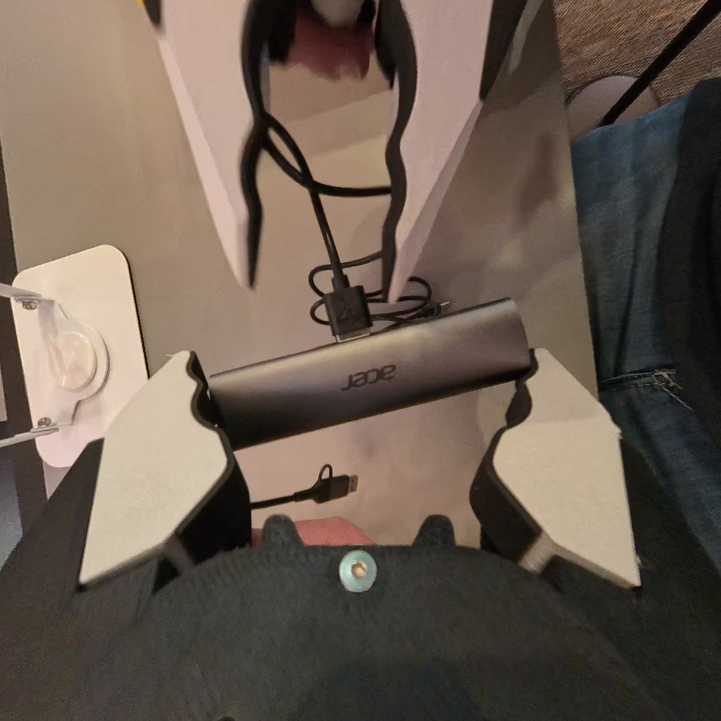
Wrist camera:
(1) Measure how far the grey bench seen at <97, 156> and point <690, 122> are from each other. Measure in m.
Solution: 0.535
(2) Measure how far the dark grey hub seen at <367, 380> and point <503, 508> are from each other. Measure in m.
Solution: 0.054
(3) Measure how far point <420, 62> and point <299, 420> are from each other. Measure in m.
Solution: 0.109
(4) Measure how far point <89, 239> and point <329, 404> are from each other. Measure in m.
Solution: 0.388
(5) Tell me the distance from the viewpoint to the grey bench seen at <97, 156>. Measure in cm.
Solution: 32.0
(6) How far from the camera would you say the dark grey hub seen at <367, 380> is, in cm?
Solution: 10.4
